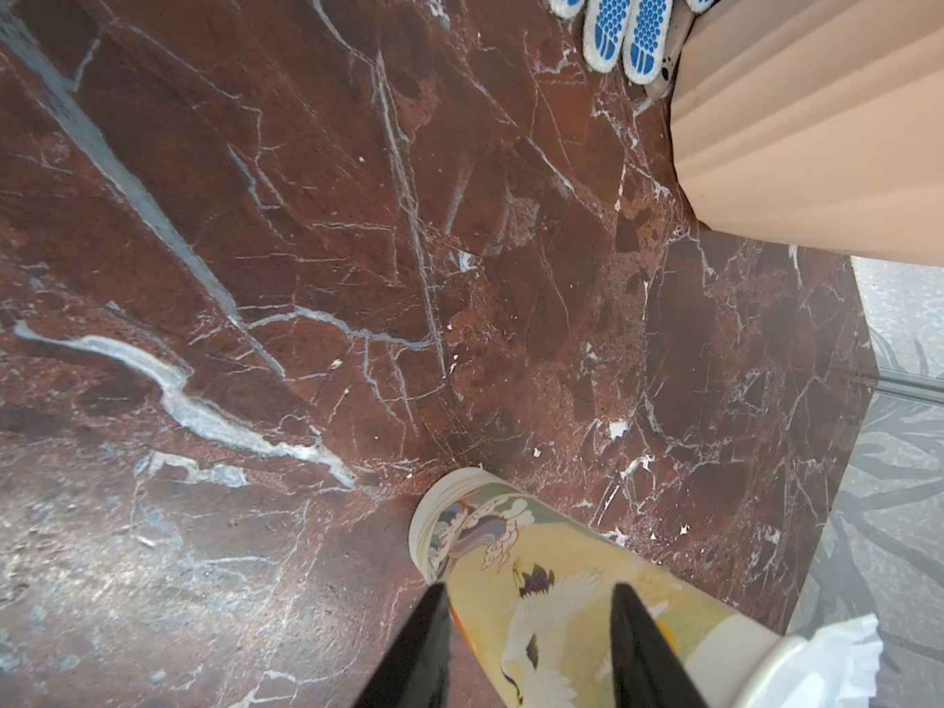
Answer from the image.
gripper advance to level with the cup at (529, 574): 5.8 centimeters
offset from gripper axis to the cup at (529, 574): right by 0.1 centimeters and down by 6.4 centimeters
